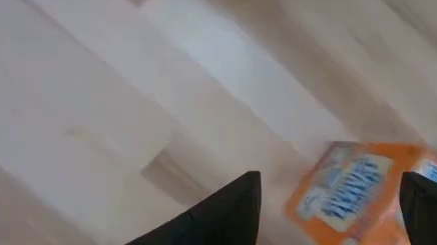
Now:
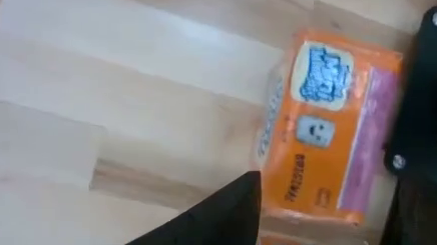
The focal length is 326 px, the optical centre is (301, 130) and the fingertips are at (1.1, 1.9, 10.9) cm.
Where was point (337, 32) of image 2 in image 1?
[392, 136]
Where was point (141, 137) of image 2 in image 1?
[206, 148]
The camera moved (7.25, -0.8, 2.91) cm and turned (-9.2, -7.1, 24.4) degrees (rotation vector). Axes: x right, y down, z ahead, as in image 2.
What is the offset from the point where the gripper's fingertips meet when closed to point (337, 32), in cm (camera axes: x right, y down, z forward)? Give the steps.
Same point in image 1: (392, 136)
Lens distortion: small
Corrected for the turn = (392, 136) rotated by (9.2, 7.1, -24.4) degrees = (421, 34)
Disparity in x = 421 - 337 = 84 px
Pixels from centre = 421 - 301 = 120 px
Depth = (focal length * move right - pixels from centre * move ahead) / disparity = (326 * 7.25 - 120 * 2.91) / 84 = (2363.5 - 349.2) / 84 = 2014.3 / 84 = 24.0 cm
Right of the camera = (x - centre x) * depth / focal length = (337 - 301) * 24.0 / 326 = 2.7 cm
Down from the camera = (y - centre y) * depth / focal length = (32 - 130) * 24.0 / 326 = -7.2 cm
From the fingertips = (right, down, depth) - fingertips = (2.7, -7.2, 24.0) - (1.1, 1.9, 10.9) = (1.6, -9.1, 13.1) cm
Between the fingers? no
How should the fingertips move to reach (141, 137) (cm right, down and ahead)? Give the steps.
Same point in image 1: (206, 148)
Lens distortion: small
Corrected for the turn = (206, 148) rotated by (9.2, 7.1, -24.4) degrees = (252, 125)
Disparity in x = 252 - 141 = 111 px
Pixels from centre = 252 - 301 = -49 px
Depth = (focal length * move right - pixels from centre * move ahead) / disparity = (326 * 7.25 - (-49) * 2.91) / 111 = (2363.5 - (-142.59)) / 111 = 2506.09 / 111 = 22.6 cm
Right of the camera = (x - centre x) * depth / focal length = (141 - 301) * 22.6 / 326 = -11.1 cm
Down from the camera = (y - centre y) * depth / focal length = (137 - 130) * 22.6 / 326 = 0.5 cm
From the fingertips = (right, down, depth) - fingertips = (-11.1, 0.5, 22.6) - (1.1, 1.9, 10.9) = (-12.2, -1.4, 11.7) cm
Between the fingers? no
